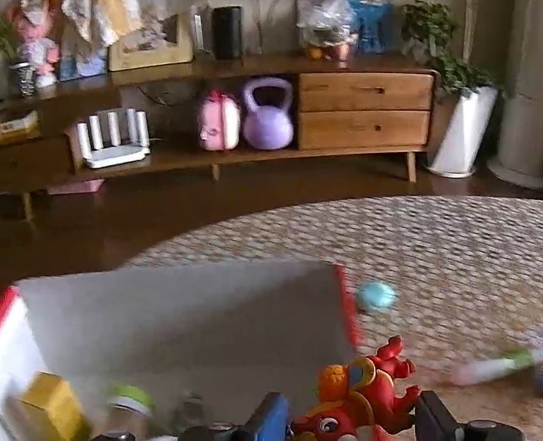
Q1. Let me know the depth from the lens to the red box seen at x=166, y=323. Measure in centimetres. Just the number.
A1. 37.9

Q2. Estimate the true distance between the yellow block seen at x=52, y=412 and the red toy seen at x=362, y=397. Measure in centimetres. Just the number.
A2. 25.0

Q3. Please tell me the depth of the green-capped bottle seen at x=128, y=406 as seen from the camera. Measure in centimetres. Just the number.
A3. 32.1

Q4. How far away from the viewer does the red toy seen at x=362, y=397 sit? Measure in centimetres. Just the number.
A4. 14.4

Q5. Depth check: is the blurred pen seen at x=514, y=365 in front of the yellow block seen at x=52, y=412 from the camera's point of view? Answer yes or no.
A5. no

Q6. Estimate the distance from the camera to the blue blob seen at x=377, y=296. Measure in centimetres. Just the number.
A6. 46.1

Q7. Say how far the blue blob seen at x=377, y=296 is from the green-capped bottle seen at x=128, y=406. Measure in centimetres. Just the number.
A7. 26.3

